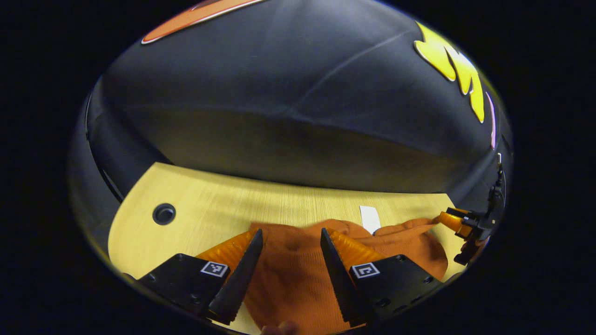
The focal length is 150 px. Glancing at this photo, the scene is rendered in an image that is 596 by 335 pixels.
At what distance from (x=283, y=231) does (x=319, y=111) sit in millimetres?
213

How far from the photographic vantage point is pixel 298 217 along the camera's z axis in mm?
255

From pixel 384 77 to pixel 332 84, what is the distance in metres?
0.08

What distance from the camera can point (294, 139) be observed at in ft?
0.69

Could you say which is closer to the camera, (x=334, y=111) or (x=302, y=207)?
(x=334, y=111)

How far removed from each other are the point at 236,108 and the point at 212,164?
0.477ft

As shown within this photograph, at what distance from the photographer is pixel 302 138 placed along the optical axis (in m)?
0.21

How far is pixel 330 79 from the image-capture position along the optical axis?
14.9 cm

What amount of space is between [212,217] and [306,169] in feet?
0.64

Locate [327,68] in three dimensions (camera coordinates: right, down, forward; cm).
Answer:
(3.6, -14.2, 14.0)

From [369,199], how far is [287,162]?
22.3 centimetres

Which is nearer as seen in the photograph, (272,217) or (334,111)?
(334,111)

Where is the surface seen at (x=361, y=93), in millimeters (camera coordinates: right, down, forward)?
(83, -114, 159)

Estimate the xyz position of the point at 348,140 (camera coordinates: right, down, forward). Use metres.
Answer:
(0.076, -0.050, 0.208)

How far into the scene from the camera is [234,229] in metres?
0.21

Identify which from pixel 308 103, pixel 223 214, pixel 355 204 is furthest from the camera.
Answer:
pixel 355 204

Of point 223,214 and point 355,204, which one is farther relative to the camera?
point 355,204

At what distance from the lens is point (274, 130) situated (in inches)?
7.75

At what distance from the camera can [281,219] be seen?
24.5cm

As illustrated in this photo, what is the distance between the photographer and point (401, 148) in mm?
215

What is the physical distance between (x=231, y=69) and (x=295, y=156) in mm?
177

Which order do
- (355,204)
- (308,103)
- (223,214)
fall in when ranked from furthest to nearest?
(355,204), (223,214), (308,103)

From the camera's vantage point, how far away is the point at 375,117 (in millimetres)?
180
